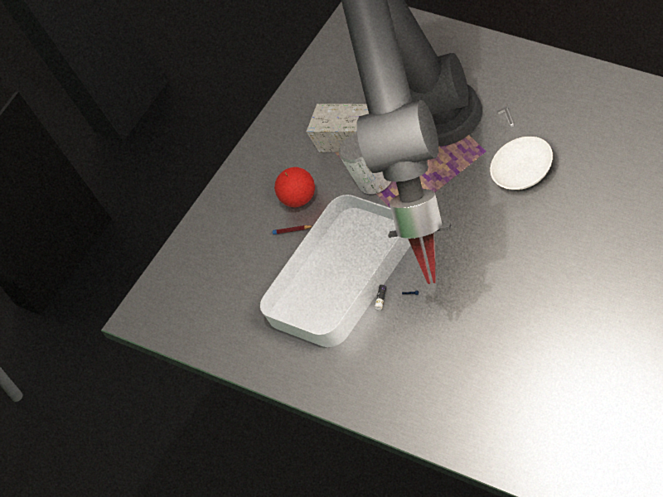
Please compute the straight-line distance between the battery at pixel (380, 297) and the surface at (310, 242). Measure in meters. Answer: 0.22 meters
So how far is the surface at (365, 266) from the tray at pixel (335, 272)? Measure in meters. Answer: 0.06 meters
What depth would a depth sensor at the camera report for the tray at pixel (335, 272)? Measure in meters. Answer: 5.44 meters
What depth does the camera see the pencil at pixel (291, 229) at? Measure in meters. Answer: 5.55 meters
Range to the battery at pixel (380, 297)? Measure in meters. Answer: 5.34 meters
